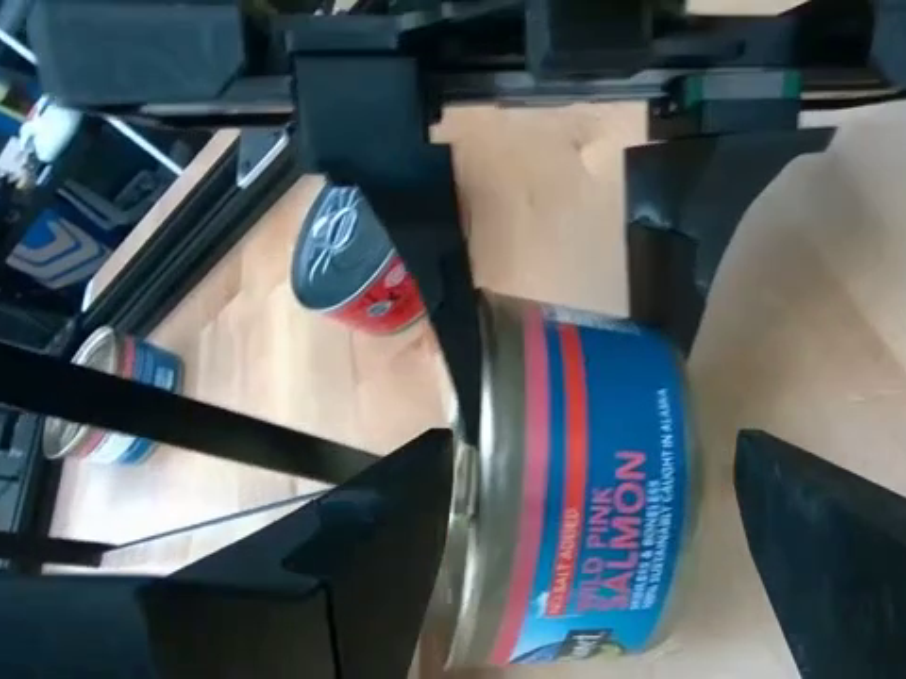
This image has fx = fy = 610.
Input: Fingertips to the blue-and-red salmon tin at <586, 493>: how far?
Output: ~0.3 inches
